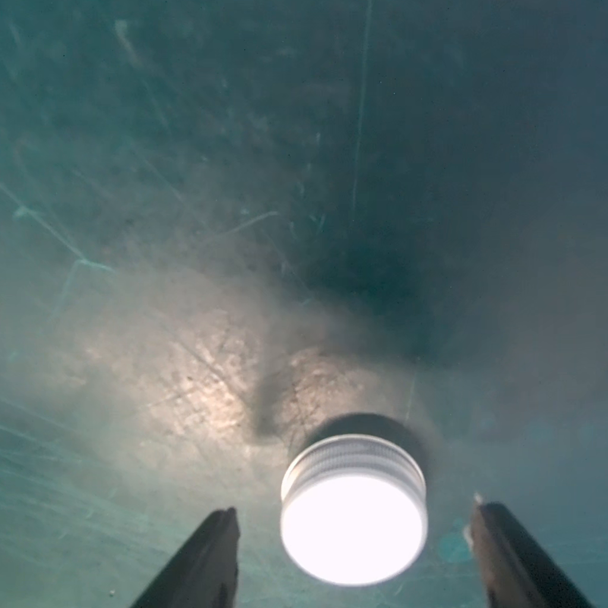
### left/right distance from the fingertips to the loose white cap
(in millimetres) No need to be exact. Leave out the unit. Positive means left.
4

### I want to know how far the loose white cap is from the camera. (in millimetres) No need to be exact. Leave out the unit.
103

